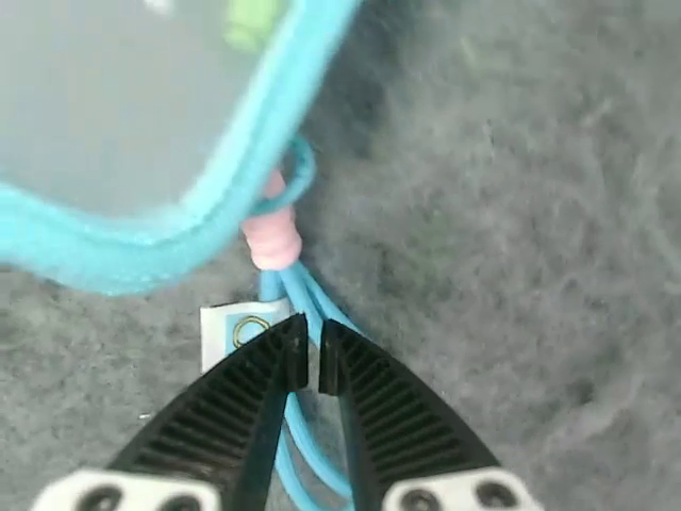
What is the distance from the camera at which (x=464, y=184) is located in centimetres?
15.4

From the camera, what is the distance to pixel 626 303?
0.542ft

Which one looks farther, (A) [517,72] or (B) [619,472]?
(B) [619,472]

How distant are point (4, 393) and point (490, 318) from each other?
163 mm

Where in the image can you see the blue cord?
[285, 294]

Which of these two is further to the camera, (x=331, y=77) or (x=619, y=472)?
(x=619, y=472)

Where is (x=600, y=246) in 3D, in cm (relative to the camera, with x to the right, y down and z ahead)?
(8.3, -0.3, 16.1)

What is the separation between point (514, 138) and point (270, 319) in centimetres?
9.7

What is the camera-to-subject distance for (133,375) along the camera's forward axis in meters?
0.159

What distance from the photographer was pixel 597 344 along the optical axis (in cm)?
16.7

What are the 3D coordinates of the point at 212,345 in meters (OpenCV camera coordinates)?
(-0.045, 0.029, 0.158)

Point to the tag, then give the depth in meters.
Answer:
(235,330), 0.157 meters

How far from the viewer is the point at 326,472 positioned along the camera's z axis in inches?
6.35

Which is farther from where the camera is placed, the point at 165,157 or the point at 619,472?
the point at 619,472

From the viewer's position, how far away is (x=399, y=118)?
148mm

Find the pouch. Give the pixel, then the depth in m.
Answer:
[128,117], 0.140 m

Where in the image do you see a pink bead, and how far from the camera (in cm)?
(272, 240), 14.1 cm

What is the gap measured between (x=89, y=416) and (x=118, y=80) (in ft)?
0.356

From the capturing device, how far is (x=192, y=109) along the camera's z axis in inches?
5.53

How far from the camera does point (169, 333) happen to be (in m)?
0.157

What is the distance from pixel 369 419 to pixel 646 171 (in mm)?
126
